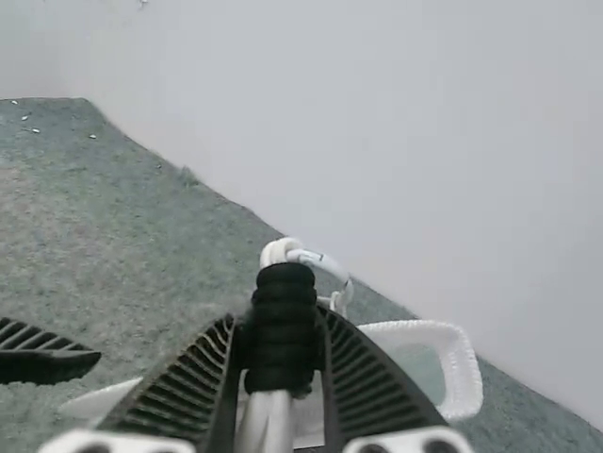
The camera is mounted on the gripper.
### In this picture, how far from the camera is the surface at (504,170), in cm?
About 38.0 centimetres.

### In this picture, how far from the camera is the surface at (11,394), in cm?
About 26.5 centimetres.

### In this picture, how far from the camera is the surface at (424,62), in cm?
About 38.3 centimetres.

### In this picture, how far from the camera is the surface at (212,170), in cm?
About 53.8 centimetres.

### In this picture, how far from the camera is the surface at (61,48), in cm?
About 60.5 centimetres.

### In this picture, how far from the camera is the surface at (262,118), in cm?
About 48.2 centimetres.

